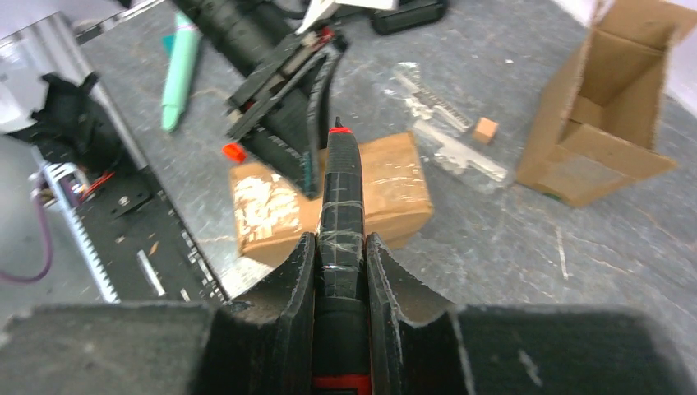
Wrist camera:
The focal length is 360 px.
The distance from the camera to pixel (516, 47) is 57 centimeters.
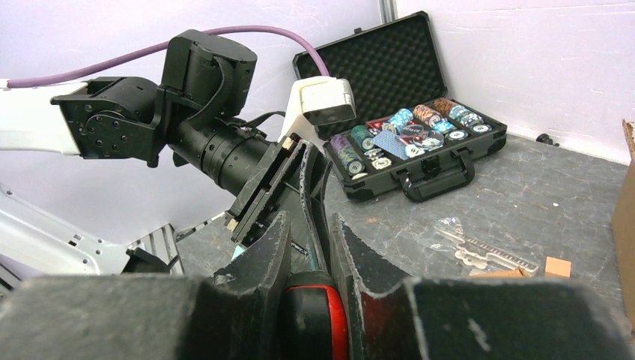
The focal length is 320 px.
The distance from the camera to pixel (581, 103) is 57 centimeters.
